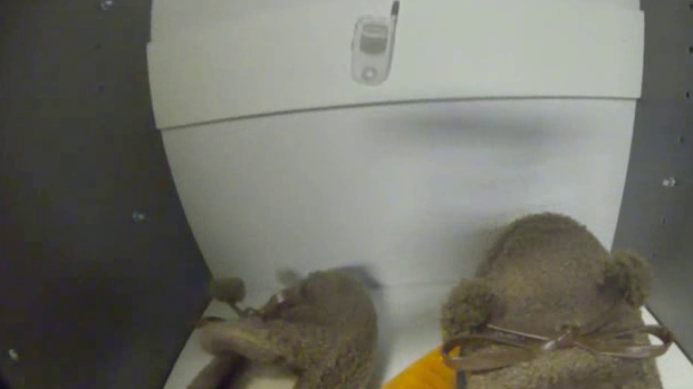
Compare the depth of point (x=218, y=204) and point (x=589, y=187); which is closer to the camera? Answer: Point (x=589, y=187).
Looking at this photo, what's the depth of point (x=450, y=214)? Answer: 236 mm.
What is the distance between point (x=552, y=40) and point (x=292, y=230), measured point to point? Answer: 225 mm.
